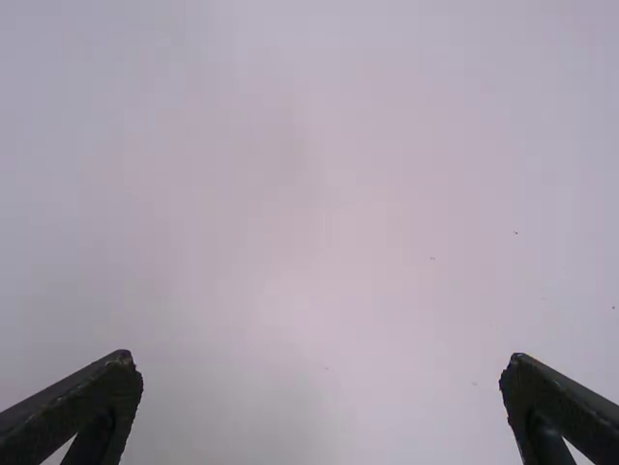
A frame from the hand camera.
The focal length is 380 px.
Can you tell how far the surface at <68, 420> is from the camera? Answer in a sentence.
Its depth is about 6.9 cm.
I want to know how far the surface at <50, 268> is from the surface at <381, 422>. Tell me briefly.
About 18.4 cm, straight-line.
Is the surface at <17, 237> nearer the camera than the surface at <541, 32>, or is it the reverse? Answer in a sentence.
The closer one is the surface at <17, 237>.
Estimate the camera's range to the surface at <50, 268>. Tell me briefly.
About 18.3 cm.
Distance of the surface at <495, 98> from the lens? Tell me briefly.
Estimated at 30.4 cm.
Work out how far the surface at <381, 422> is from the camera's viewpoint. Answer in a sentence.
Its depth is about 19.7 cm.
